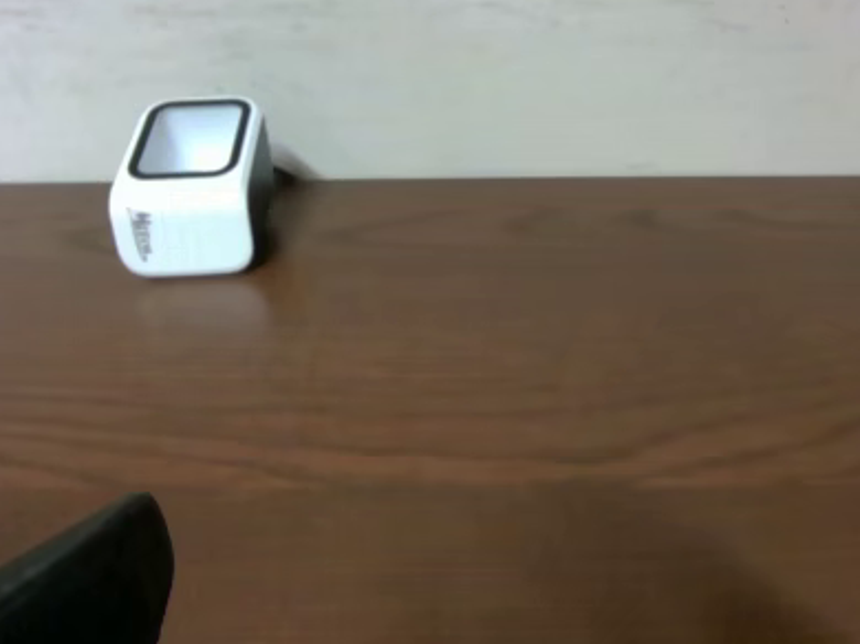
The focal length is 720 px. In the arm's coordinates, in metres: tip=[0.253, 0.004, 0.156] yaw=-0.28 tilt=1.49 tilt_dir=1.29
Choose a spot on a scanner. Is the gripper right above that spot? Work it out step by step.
Scanner: at (190, 188)
Going straight down, the gripper lands: below the picture
Gap right in the picture: about -0.207 m
Gap up in the picture: about 0.350 m
Picture right, in the arm's axes = (cos(yaw), sin(yaw)) = (cos(-0.28), sin(-0.28)) = (0.961, -0.276)
Picture up, in the arm's axes = (-sin(yaw), cos(yaw)) = (0.276, 0.961)
Move = gap right * picture right + gap up * picture up = -0.207 * (0.961, -0.276) + 0.350 * (0.276, 0.961) = (-0.102, 0.393) m
New position = tip + move = (0.253, 0.004) + (-0.102, 0.393) = (0.151, 0.397) m
Length of the move = sqrt((-0.102)^2 + 0.393^2) = 0.406 m
Lined up (within 0.02 m)? 0.406 >= 0.02, so no
